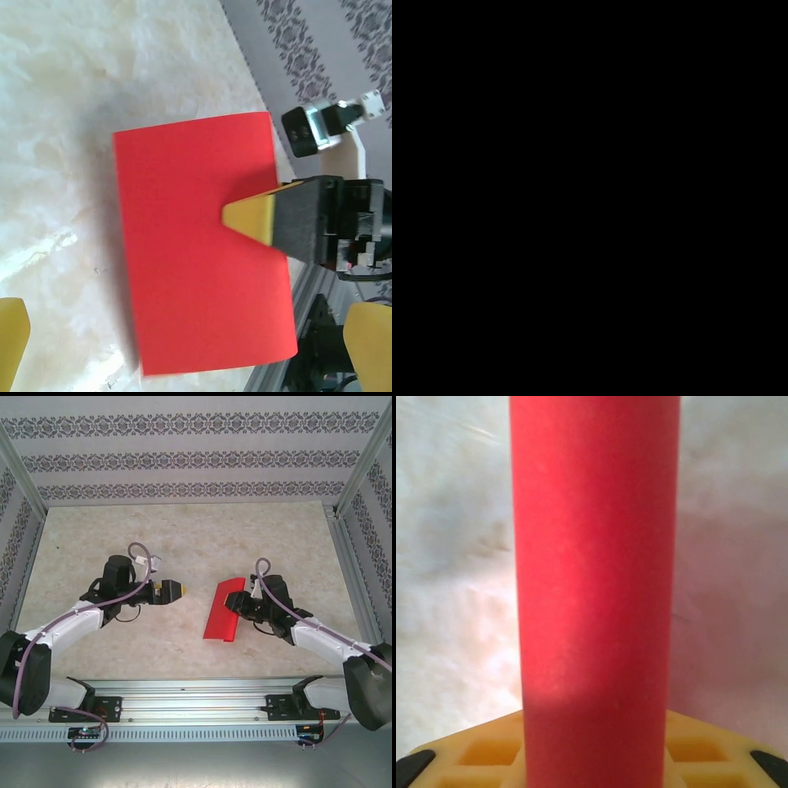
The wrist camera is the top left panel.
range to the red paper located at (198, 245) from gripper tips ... 5.2 in
